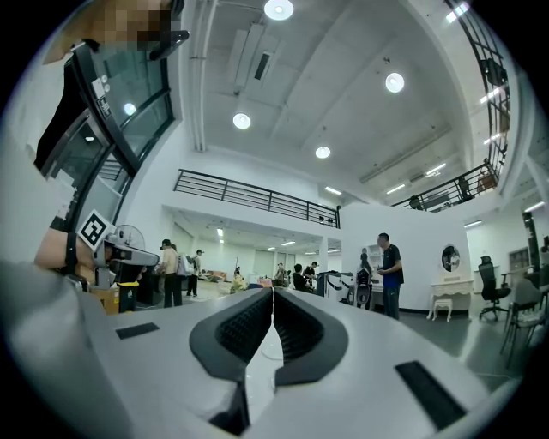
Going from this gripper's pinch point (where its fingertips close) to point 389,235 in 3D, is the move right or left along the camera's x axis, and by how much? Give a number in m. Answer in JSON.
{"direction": "right", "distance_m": 3.391}

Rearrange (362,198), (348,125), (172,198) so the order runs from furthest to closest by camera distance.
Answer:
1. (362,198)
2. (348,125)
3. (172,198)

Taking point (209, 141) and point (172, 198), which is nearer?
point (172, 198)

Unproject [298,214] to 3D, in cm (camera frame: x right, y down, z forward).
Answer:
(85.5, -29.6, 474.0)

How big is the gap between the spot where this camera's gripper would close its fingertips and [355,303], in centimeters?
443.7

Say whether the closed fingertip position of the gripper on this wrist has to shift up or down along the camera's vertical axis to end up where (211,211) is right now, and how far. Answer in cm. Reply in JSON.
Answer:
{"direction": "up", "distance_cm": 38.0}

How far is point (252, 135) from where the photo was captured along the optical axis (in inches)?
187.66

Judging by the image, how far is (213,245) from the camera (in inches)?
262.31

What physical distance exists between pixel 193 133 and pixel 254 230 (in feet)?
13.088

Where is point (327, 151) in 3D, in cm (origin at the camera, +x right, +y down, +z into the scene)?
(184.5, -253.1, 404.8)

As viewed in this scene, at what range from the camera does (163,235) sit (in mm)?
3220

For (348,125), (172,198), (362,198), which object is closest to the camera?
(172,198)

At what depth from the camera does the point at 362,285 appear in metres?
2.654

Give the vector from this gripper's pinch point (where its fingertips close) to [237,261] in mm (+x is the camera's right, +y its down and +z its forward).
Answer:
(-2083, 2112, 6707)

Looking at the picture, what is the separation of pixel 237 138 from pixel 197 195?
111.88 inches

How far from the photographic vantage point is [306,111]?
3.723 meters

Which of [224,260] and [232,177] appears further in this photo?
[224,260]

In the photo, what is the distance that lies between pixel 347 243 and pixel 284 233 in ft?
8.038

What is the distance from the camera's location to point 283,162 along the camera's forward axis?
498.0 cm

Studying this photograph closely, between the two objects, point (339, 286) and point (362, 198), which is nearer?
point (339, 286)

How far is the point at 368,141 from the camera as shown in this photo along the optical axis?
14.010ft

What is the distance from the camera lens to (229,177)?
13.665 ft

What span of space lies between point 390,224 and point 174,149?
668.1 cm

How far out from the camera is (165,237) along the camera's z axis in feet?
11.185

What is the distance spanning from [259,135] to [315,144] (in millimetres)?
2421

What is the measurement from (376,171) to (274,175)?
18.548 feet

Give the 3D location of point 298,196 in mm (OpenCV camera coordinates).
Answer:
(943, -1028, 4995)
